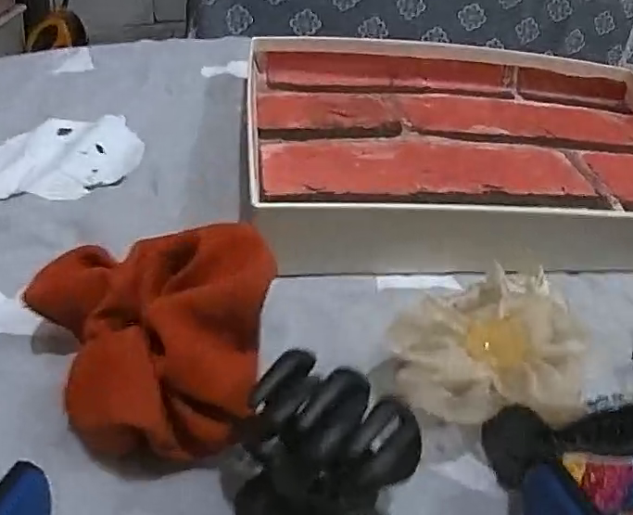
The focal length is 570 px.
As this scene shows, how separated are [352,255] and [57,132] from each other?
217 millimetres

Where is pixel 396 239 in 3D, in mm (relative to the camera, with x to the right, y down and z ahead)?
(32, -7, 229)

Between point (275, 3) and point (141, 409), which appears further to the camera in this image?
point (275, 3)

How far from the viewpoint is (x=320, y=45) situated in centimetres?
40.7

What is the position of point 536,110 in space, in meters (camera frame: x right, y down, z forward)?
(0.169, -0.114, 0.407)

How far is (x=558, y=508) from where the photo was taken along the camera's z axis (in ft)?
0.300

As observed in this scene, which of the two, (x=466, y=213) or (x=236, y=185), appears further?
(x=236, y=185)

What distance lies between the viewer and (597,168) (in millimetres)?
339

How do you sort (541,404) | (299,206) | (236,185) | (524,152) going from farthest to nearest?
(524,152), (236,185), (299,206), (541,404)

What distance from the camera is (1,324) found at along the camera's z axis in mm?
200

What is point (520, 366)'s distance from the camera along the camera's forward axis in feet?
0.545

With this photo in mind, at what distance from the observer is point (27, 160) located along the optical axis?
11.81 inches

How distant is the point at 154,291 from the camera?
0.531ft

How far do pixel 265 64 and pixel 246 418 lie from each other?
334 millimetres

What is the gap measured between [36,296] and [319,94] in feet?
0.907

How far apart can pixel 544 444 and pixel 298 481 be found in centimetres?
7.2

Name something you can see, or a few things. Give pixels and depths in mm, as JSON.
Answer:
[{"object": "orange scrunchie", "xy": [162, 336], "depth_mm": 144}, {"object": "cream flower", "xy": [487, 350], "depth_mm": 170}, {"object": "red-lined tray", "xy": [524, 234], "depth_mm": 234}]

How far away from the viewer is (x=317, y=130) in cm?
34.7
